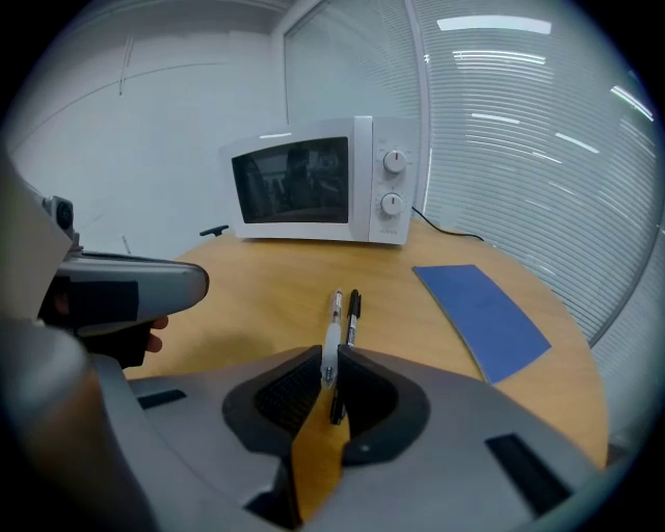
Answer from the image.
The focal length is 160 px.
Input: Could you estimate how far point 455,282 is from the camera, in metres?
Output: The depth is 0.220 metres.
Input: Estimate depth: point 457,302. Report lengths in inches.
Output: 7.1 inches or so.
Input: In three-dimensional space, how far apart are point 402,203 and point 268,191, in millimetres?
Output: roughly 275 millimetres
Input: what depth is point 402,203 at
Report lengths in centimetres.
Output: Depth: 25.6 centimetres.
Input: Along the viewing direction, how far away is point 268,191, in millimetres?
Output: Point 268,191 sits about 310 millimetres away.
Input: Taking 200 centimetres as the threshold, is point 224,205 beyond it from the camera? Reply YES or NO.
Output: NO.
